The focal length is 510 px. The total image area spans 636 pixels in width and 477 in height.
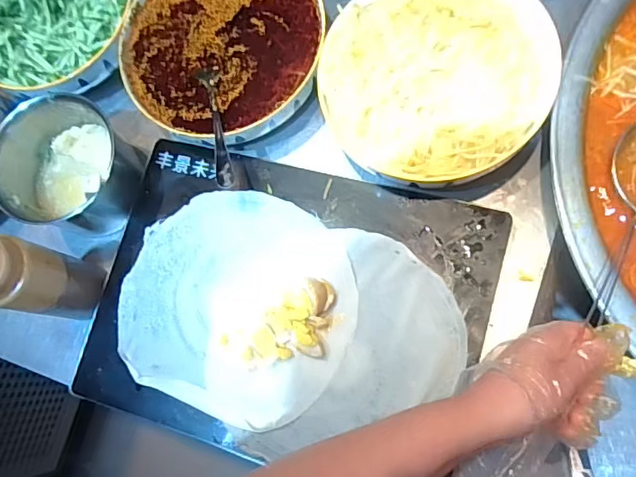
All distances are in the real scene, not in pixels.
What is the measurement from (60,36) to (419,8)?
1.313 feet

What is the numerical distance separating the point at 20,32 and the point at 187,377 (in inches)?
17.21

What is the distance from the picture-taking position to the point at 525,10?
19.66 inches

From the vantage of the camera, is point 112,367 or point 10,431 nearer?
point 112,367

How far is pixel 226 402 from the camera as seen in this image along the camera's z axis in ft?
1.63

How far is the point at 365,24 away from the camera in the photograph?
52.2 centimetres

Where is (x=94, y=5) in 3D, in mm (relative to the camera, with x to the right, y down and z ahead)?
(-254, -262, 592)

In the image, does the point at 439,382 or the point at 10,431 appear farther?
the point at 10,431

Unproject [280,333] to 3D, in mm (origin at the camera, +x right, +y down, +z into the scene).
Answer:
(-38, 95, 503)

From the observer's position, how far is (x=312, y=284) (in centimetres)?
49.2

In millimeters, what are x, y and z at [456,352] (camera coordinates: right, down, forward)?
(131, 109, 479)

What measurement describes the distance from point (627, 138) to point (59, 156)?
594 millimetres

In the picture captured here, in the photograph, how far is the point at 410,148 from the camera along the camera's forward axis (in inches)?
19.83

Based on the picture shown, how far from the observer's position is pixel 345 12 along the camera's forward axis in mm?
530

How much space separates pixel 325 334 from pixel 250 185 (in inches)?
7.06

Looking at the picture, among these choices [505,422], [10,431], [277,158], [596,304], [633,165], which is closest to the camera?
[505,422]

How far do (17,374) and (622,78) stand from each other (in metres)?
1.10

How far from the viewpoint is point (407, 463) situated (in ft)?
1.10

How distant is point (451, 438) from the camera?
1.123ft

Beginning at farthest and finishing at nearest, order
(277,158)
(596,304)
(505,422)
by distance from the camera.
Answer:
(277,158)
(596,304)
(505,422)

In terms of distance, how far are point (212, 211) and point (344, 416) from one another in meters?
0.26

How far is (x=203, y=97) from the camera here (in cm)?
55.5

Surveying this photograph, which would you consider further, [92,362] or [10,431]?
[10,431]
